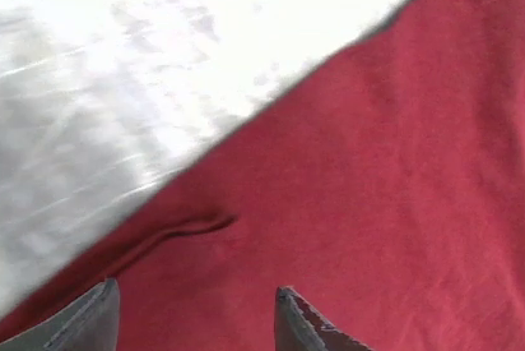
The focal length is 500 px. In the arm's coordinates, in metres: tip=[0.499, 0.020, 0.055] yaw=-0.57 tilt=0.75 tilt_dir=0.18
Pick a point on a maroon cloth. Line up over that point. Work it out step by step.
Maroon cloth: at (377, 194)
Going straight down, the gripper lands at: (142, 252)
Offset right in the image ≈ 0.120 m
Offset up in the image ≈ 0.002 m
Image right, in the arm's axes = (cos(yaw), sin(yaw)) = (cos(-0.57), sin(-0.57)) = (0.842, -0.540)
Image up, in the arm's axes = (-sin(yaw), cos(yaw)) = (0.540, 0.842)
Move = offset right × image right + offset up × image up = 0.120 × (0.842, -0.540) + 0.002 × (0.540, 0.842) = (0.102, -0.063) m
Target = tip + move = (0.499, 0.020) + (0.102, -0.063) = (0.601, -0.043) m
Distance to move = √(0.102² + (-0.063)²) = 0.120 m
Lined up before moving (within 0.02 m)? 0.120 ≥ 0.02, so no
